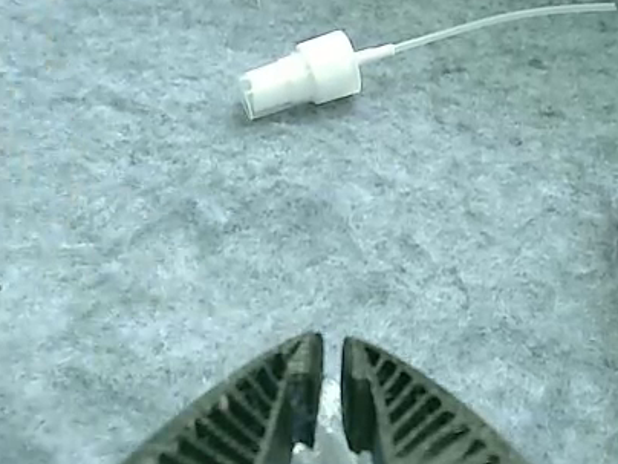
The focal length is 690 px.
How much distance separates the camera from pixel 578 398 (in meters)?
0.18

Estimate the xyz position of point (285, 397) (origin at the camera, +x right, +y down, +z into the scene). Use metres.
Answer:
(-0.004, 0.025, 0.107)

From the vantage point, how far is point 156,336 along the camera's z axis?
203 millimetres

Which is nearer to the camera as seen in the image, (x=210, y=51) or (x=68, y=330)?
(x=68, y=330)

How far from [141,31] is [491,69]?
13.9 centimetres

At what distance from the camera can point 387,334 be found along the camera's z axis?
0.655 feet

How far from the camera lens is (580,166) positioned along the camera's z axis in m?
0.23

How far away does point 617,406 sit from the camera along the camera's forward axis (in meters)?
0.18

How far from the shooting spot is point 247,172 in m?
0.24

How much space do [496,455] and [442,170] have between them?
15.4 cm

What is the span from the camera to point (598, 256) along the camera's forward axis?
0.696 feet

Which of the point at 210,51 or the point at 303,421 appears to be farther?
the point at 210,51

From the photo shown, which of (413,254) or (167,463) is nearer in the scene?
(167,463)

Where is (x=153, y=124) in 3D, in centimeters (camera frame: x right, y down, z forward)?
(-5.5, -3.8, 25.1)

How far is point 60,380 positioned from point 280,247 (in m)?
0.07

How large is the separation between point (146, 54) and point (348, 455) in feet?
0.57

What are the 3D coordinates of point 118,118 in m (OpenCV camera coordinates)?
(-0.067, -0.040, 0.253)

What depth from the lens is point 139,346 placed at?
201 mm

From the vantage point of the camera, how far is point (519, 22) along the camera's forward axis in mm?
281

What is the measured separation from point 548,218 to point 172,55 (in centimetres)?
15.5

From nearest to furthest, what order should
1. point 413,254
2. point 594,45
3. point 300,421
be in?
point 300,421 → point 413,254 → point 594,45

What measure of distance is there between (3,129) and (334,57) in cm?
11.7

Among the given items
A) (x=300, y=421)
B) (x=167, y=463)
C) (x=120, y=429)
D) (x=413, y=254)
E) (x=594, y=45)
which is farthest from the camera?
(x=594, y=45)
